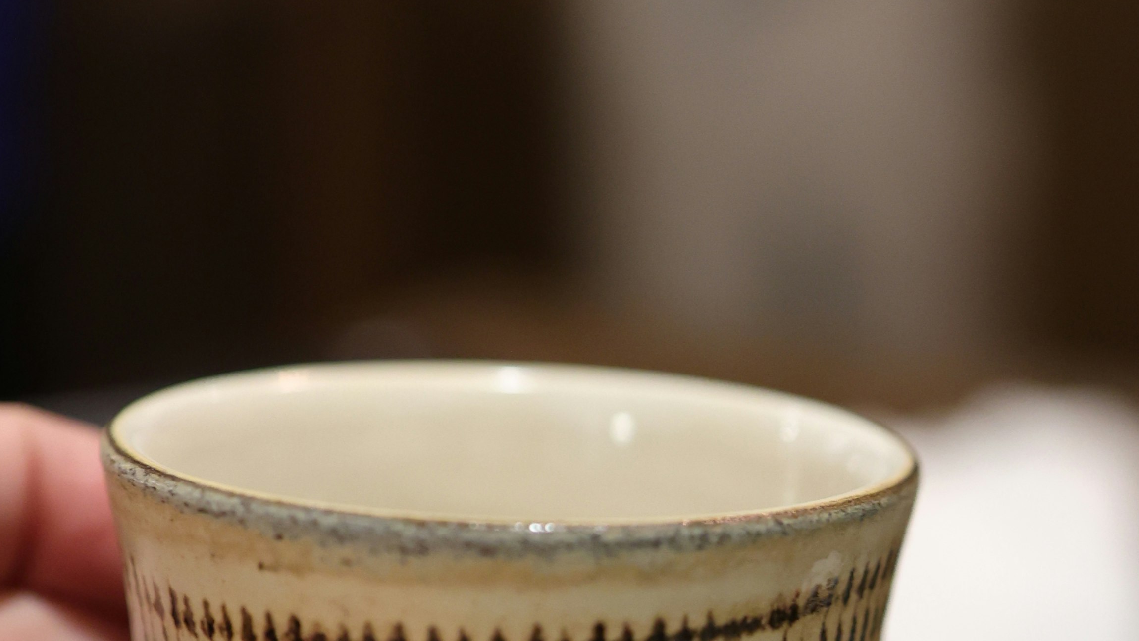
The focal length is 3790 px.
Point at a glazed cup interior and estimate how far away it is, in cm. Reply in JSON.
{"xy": [510, 448], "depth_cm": 38.1}
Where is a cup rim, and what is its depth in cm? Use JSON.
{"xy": [487, 528], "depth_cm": 31.9}
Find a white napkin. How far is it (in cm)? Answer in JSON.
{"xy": [1040, 576], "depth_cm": 79.9}
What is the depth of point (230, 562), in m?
0.329
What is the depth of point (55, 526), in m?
0.413
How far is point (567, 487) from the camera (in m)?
0.381
